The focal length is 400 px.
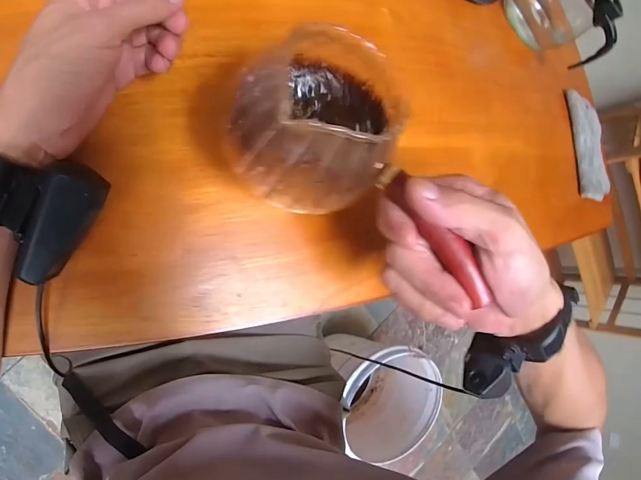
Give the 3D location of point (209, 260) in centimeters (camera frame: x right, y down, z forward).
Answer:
(-7.3, 1.4, 25.4)

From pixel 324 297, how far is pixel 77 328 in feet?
0.561

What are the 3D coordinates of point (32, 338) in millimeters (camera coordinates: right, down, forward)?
(-176, 65, 196)

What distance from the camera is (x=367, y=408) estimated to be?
108.2cm

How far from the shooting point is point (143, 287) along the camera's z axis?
0.234 metres

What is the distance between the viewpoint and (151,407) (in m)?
0.356

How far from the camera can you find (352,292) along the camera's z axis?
0.983ft

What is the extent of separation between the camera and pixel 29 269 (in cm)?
16.8

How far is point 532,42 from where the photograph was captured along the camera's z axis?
0.422 metres

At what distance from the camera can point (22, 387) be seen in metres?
0.752

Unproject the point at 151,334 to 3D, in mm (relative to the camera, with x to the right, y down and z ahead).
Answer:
(-106, 62, 234)

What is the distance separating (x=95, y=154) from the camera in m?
0.220

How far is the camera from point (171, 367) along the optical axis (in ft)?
1.416
